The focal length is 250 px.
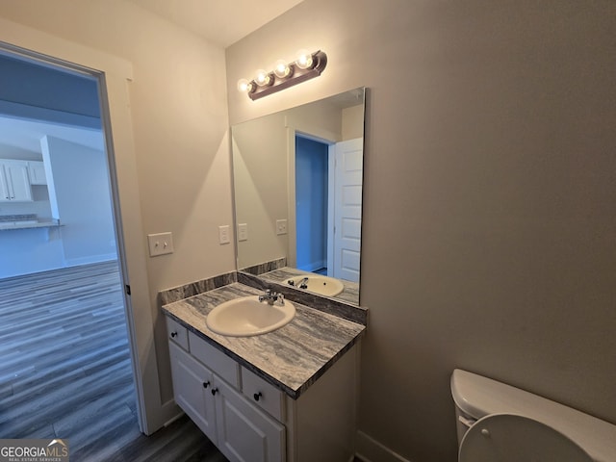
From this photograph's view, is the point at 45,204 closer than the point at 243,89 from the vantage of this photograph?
No

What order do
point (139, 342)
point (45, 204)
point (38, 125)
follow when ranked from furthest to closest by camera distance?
1. point (45, 204)
2. point (38, 125)
3. point (139, 342)

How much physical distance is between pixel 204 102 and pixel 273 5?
663 mm

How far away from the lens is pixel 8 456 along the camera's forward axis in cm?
129

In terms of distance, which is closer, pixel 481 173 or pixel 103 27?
pixel 481 173

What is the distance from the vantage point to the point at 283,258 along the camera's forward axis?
168 centimetres

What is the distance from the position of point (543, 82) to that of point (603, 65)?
0.12 m

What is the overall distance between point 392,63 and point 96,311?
407cm

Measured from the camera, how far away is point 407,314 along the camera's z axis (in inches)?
43.4

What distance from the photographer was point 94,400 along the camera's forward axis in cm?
175

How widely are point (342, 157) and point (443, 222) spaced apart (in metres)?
0.58

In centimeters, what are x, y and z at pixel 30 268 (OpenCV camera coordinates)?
(-537, 72, 476)

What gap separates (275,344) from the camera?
1070mm

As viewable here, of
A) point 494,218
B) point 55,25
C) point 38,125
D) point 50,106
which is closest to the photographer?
point 494,218

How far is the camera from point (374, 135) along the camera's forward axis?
1.10 m

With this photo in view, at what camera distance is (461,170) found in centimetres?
91

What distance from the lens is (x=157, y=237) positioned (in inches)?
55.9

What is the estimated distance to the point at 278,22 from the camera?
1.35 m

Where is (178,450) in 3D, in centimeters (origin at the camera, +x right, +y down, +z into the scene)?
(-74, 126, 141)

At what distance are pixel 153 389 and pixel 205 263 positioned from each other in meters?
0.79

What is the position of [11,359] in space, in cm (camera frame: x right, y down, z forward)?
(-260, 112, 215)

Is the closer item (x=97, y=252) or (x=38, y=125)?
(x=38, y=125)

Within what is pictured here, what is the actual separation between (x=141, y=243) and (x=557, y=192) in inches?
70.4
